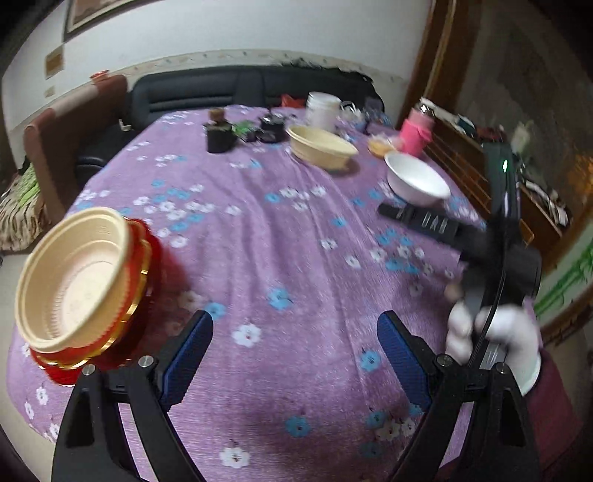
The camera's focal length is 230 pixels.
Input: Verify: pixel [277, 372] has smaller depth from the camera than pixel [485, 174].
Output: Yep
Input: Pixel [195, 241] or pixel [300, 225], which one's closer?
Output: pixel [195, 241]
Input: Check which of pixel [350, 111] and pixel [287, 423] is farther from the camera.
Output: pixel [350, 111]
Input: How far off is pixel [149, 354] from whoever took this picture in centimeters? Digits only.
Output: 16.6
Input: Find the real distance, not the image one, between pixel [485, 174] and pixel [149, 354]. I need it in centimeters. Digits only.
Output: 128.9
